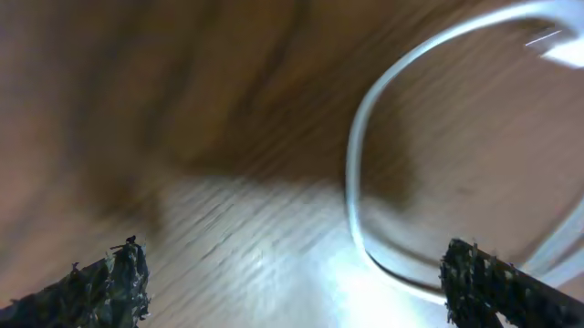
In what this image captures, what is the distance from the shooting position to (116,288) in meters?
0.082

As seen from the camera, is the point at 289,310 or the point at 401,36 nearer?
the point at 401,36

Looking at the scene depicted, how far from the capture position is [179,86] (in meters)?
0.097

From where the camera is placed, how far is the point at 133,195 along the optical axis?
0.106m

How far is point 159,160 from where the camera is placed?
103 millimetres

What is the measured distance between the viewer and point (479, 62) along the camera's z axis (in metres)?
0.100

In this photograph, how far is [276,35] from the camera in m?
0.095

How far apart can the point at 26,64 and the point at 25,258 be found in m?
0.071

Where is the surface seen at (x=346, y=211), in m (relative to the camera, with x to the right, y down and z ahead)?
(0.021, 0.019, 0.111)

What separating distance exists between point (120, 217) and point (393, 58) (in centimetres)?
11.1

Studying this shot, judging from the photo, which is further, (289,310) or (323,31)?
(289,310)

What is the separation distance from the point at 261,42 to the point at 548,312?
0.324 feet

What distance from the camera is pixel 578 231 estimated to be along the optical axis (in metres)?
0.119

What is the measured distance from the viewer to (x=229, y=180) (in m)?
0.106

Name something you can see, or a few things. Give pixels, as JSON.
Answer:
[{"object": "loose white cable", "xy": [356, 164]}]

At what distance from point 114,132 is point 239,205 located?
0.049m

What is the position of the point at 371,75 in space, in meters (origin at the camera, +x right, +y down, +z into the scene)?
(0.028, -0.029, 0.099)
